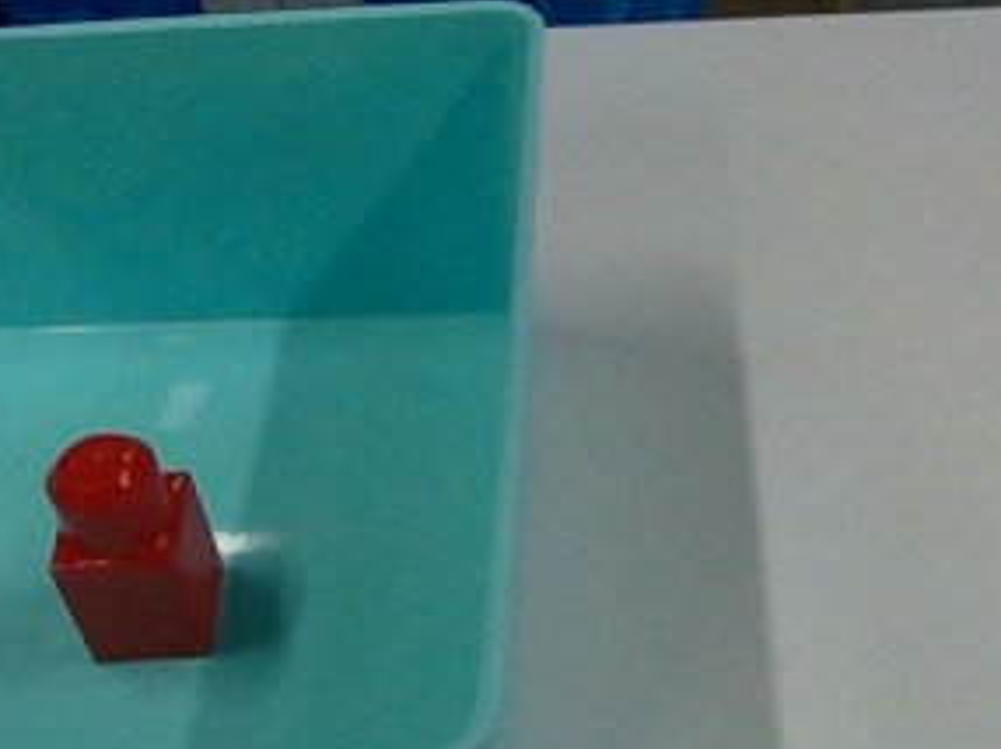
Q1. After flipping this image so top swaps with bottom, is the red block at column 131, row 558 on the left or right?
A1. left

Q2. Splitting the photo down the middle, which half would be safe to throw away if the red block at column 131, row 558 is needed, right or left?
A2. right

